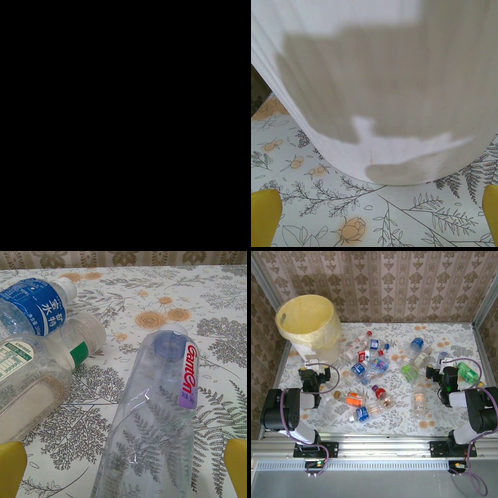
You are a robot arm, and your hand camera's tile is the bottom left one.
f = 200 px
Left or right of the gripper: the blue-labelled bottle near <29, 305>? Left, I think.
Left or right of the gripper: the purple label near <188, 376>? Right, I think.
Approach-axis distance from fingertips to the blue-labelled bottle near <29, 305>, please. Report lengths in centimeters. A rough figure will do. Around 14 centimeters to go.
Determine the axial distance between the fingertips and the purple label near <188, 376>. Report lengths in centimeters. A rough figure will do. 6 centimeters.
